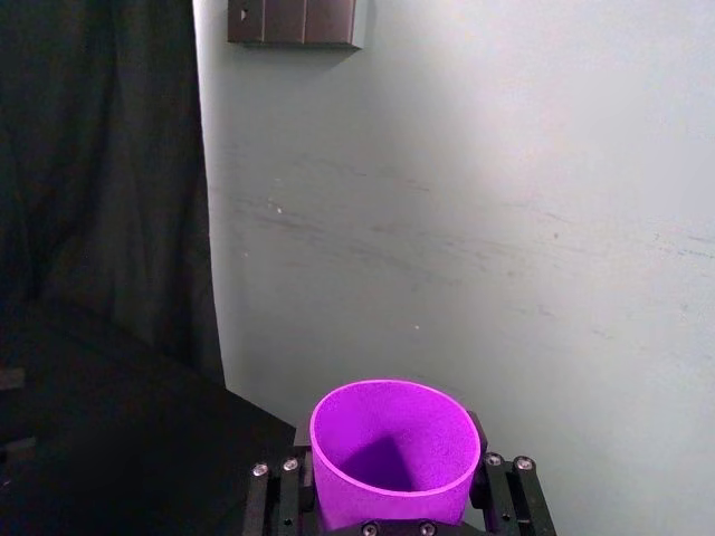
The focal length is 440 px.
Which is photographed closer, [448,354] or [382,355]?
[448,354]

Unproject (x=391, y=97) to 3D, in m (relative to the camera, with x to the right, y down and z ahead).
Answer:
(0.055, -0.272, 0.697)

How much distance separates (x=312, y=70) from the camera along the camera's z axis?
0.761 meters

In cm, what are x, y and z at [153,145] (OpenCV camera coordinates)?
(-39.2, -23.8, 84.3)

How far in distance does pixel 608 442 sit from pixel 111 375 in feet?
2.358

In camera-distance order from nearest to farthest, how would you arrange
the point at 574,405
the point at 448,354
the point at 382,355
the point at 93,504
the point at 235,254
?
the point at 93,504 → the point at 574,405 → the point at 448,354 → the point at 382,355 → the point at 235,254

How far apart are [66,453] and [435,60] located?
69.1 centimetres

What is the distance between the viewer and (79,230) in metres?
0.821

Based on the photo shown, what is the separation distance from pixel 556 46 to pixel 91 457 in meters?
0.741

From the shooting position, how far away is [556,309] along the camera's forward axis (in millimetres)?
636

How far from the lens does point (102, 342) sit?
0.678m

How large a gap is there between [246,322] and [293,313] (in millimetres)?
150

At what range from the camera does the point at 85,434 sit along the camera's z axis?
501 millimetres

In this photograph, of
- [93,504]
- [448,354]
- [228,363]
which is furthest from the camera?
[228,363]

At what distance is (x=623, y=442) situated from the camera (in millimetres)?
630

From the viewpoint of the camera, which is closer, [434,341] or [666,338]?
[666,338]

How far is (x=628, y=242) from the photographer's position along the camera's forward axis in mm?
570

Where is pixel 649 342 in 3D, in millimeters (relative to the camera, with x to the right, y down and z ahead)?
(392, 98, 583)

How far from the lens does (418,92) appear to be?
0.672 meters

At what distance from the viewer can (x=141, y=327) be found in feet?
3.021

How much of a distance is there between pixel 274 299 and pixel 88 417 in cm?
44.7

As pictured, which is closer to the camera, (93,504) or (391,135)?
(93,504)

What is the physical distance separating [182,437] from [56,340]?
0.317 m
